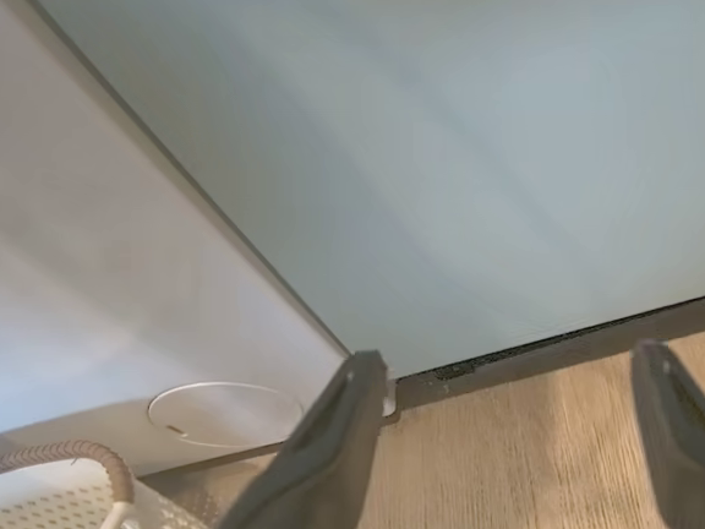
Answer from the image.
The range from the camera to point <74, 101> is 0.27 meters.
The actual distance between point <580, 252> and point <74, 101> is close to 0.26 meters.
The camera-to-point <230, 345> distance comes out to 0.41 meters.
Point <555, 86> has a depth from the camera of 0.25 meters.
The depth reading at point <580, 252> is 0.33 meters.
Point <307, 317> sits 0.39 meters from the camera.
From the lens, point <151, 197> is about 0.31 meters away.
